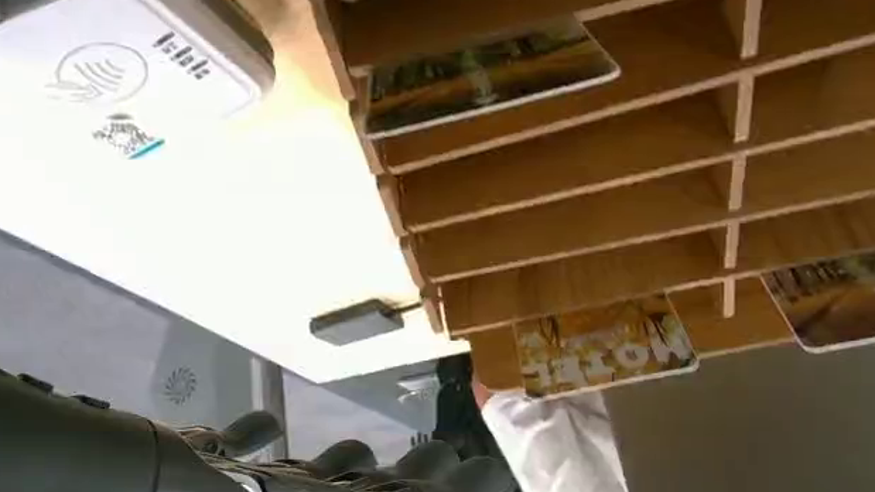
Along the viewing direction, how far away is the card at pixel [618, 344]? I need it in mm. Roughly 205 mm.
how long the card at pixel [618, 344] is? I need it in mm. Roughly 53 mm.
